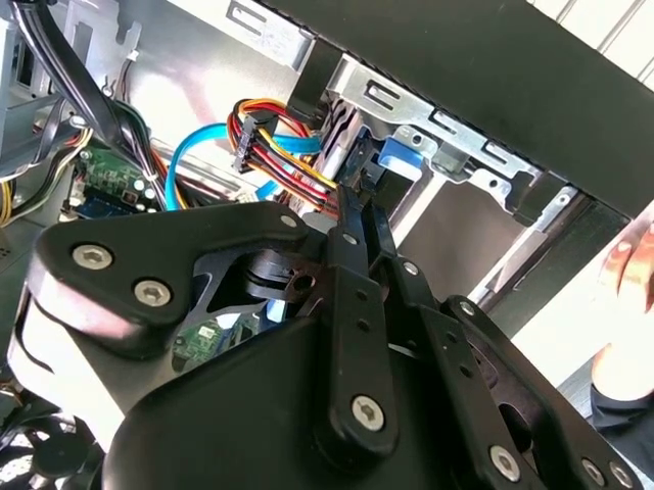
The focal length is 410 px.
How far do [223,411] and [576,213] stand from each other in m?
0.144

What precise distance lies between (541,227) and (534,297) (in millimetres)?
30

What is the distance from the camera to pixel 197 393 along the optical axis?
62 millimetres

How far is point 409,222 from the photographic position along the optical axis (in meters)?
0.171

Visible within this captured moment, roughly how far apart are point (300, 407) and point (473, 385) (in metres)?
0.037

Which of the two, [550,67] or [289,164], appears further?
[289,164]

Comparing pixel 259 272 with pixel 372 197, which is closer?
pixel 259 272

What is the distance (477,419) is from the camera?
73mm

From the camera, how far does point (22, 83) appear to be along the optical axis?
27.6 cm

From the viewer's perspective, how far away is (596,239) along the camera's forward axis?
151mm

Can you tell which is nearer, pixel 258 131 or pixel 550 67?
pixel 550 67

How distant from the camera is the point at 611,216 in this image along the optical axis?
0.147 m

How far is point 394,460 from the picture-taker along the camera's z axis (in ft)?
0.219

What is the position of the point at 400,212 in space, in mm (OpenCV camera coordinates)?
(31, -12, 170)

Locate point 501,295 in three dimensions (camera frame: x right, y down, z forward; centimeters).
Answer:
(7.3, 2.2, 16.7)

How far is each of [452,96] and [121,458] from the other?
12.5 centimetres

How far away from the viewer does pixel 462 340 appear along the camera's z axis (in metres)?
0.095

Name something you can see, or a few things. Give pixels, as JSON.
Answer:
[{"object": "light blue data cable", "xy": [212, 133]}]
